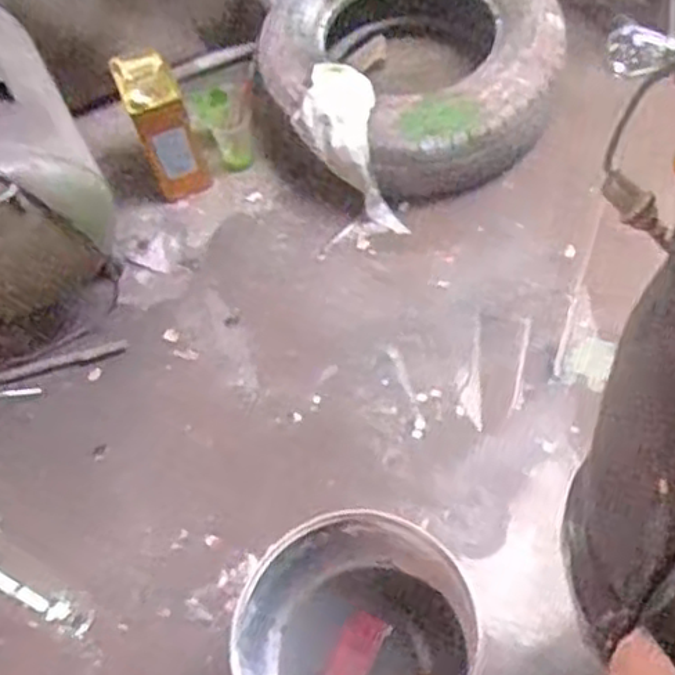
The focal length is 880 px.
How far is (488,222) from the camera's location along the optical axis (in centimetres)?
170.2

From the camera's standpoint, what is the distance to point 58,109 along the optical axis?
5.905 feet

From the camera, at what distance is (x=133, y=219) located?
1.769m

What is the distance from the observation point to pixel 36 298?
1580 mm

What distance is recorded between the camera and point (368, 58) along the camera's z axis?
6.330 feet

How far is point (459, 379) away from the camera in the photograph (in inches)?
60.62

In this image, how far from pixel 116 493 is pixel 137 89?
77.4cm

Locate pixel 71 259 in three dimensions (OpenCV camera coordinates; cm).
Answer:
(-46.8, -13.8, 156.8)

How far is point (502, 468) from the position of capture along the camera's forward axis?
1.443 metres

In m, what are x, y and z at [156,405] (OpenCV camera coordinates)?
(-0.319, 0.121, 1.577)

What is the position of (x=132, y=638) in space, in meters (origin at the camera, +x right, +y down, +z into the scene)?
(-0.313, 0.459, 1.367)

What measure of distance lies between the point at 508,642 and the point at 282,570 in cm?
39.0

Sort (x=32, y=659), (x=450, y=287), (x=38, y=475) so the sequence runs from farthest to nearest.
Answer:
(x=450, y=287) → (x=38, y=475) → (x=32, y=659)

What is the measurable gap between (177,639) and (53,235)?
0.689 meters

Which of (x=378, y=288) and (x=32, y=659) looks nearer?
(x=32, y=659)

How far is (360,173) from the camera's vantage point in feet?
5.524

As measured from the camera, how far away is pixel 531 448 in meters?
1.446

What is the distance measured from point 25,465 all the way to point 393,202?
32.46 inches

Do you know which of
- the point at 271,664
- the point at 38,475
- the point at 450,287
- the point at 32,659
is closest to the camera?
the point at 271,664

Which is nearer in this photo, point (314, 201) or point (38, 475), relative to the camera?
point (38, 475)

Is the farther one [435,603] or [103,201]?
[103,201]

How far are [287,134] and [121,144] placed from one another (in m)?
0.339

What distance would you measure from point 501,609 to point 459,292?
0.604 m
